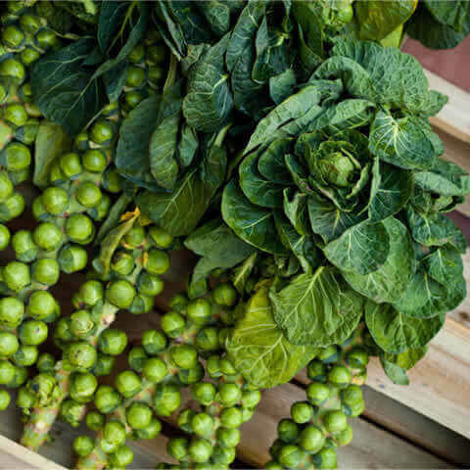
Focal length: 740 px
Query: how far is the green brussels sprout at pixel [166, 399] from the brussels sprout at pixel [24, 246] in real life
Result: 20.8 cm
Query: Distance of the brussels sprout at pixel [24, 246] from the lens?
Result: 73.1 cm
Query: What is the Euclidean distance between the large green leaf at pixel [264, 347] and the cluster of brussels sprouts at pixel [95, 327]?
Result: 17.4 cm
